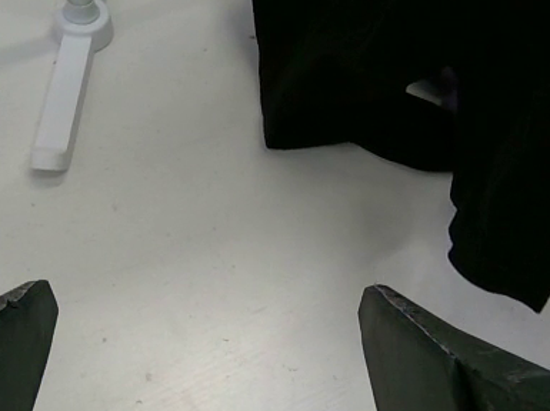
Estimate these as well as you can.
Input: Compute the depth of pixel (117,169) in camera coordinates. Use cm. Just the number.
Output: 50.2
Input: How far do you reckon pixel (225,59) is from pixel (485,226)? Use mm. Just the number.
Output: 348
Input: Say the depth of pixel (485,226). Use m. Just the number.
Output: 0.342
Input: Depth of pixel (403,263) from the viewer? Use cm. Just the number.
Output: 50.2
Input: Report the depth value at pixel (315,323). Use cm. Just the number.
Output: 45.9
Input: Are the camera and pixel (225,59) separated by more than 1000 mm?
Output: nope
